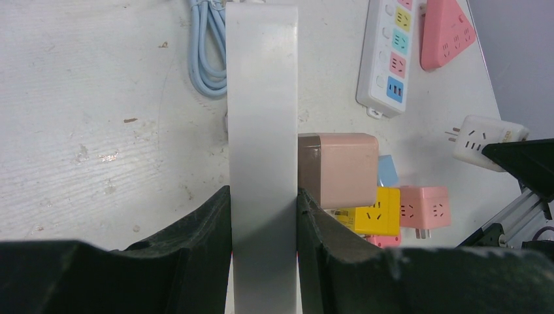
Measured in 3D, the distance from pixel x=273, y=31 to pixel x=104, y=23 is 265 mm.
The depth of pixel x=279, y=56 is 112 mm.
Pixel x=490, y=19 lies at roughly 636 mm from the camera.
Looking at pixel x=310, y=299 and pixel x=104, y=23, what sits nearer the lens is pixel x=310, y=299.
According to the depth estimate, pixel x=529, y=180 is 286 mm from the camera.
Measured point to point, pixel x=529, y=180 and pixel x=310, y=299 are 324 mm apart.
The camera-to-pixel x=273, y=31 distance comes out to 110 mm.
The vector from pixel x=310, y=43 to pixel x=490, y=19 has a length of 521 mm.
